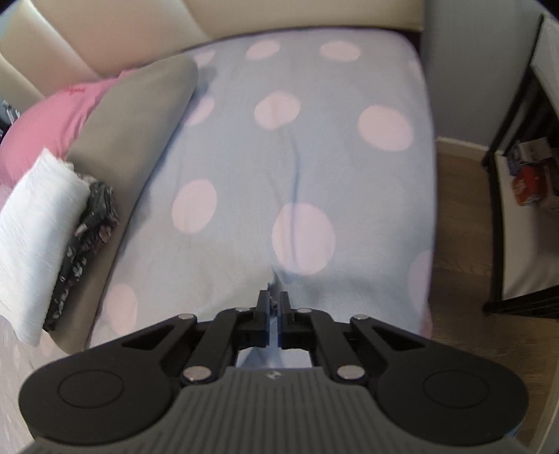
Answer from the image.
If I'm looking through this camera, how far away is the black shelf at <496, 233>, in meters?
Answer: approx. 0.605 m
If I'm looking through this camera, how far away is the spot at <357, 126>, in meters?
Answer: approx. 0.306 m
If I'm looking through this camera, how far away is the spot at <75, 331>, in meters?
Answer: approx. 0.292 m
If I'm looking through this camera, how far away is the spot at <244, 294>, in meters?
Answer: approx. 0.275 m
If I'm looking through this camera, how far away is the spot at <97, 177>, in meters?
Answer: approx. 0.333 m
If I'm looking through this camera, how far away is the spot at <63, 186>, in meters?
Answer: approx. 0.256 m
